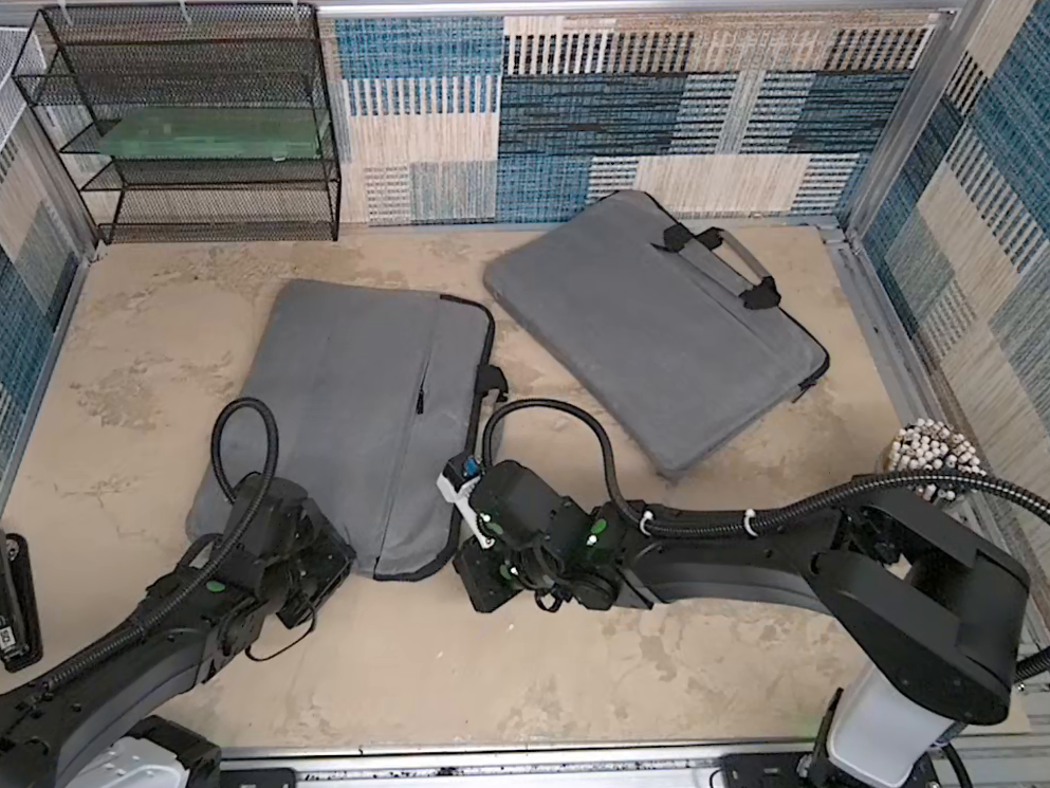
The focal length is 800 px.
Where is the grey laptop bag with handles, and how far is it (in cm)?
(684, 353), 103.6 cm
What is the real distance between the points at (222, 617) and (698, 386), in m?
0.65
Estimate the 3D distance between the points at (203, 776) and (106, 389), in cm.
54.4
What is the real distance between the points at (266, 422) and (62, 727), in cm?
30.2
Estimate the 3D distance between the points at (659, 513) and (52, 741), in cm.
43.8
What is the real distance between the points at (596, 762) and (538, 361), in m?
0.47
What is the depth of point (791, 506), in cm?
52.9
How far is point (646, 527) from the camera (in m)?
0.62
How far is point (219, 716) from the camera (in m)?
0.81
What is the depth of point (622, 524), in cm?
65.5
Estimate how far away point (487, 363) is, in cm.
105.5
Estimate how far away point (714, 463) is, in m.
0.98
